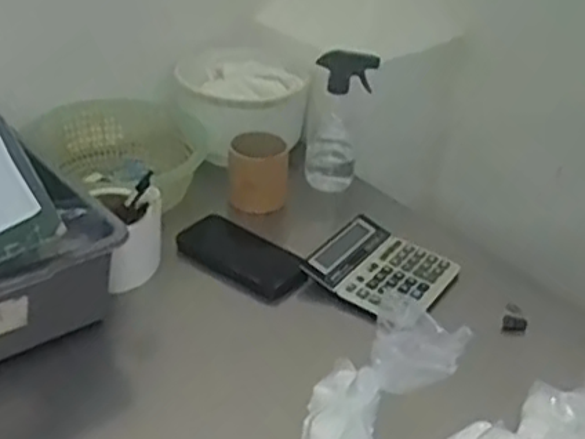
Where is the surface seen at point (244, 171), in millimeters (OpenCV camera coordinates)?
(-66, -66, 1103)

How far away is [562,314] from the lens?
115.8 centimetres

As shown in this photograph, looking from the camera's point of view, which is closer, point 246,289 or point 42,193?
point 42,193

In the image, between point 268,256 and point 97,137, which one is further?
point 97,137

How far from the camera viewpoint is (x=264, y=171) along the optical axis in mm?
1110

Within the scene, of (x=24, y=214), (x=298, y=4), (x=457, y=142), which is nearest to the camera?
(x=24, y=214)

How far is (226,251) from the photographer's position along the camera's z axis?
1029 millimetres

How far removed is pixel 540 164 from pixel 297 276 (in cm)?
43.6

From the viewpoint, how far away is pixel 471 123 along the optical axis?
1.268 meters

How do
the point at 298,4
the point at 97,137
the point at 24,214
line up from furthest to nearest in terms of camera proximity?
the point at 298,4
the point at 97,137
the point at 24,214

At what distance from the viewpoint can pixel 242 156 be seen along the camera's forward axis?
109.8 centimetres

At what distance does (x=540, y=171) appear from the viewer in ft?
3.869

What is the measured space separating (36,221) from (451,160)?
79.7cm

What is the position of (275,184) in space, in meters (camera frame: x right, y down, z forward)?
(-0.024, -0.050, 1.121)

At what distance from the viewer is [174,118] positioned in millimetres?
1229

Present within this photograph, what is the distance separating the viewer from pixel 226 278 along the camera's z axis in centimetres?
101.0

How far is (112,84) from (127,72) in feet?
0.100

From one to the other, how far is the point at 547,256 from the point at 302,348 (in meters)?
0.576

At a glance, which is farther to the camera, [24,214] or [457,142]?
[457,142]

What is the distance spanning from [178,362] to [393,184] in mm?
667

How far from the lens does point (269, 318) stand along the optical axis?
0.979 m

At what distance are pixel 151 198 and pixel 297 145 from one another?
0.380 metres

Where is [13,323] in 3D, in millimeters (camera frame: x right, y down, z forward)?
(-282, 105, 803)
